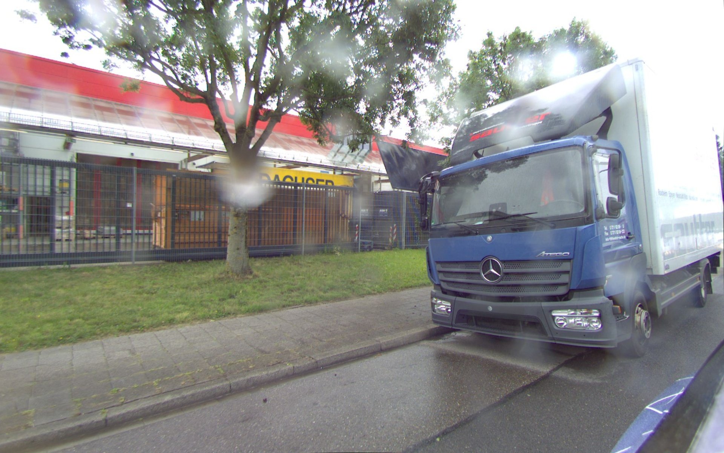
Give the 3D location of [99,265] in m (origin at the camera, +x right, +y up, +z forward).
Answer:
(-6.51, -1.06, 9.47)

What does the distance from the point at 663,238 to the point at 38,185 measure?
24.6 metres

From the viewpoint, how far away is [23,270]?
7.97 m

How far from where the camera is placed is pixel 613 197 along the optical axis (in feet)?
13.5

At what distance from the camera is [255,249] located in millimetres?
11883

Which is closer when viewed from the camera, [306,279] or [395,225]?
[306,279]

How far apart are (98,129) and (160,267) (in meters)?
11.3

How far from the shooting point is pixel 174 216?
1039cm

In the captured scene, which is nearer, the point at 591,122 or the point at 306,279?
the point at 591,122

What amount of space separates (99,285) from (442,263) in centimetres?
641

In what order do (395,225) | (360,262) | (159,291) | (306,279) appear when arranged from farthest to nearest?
(395,225) → (360,262) → (306,279) → (159,291)

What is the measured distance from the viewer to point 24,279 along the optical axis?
7.30 m

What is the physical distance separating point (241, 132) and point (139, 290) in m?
3.81

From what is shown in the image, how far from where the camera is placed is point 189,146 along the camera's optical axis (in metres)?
19.3

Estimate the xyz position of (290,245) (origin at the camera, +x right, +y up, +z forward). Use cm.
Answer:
(-225, -77, 1264)

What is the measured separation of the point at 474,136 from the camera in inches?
212

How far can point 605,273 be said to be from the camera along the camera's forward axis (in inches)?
147

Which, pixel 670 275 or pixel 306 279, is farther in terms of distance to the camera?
pixel 306 279

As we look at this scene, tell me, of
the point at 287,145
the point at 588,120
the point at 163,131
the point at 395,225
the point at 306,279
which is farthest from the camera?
the point at 287,145

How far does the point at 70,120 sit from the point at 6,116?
2.12 metres

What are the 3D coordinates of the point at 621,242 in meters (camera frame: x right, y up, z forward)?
(2.90, -0.22, 4.11)

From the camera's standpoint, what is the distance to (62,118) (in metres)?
19.8

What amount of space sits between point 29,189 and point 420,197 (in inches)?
868
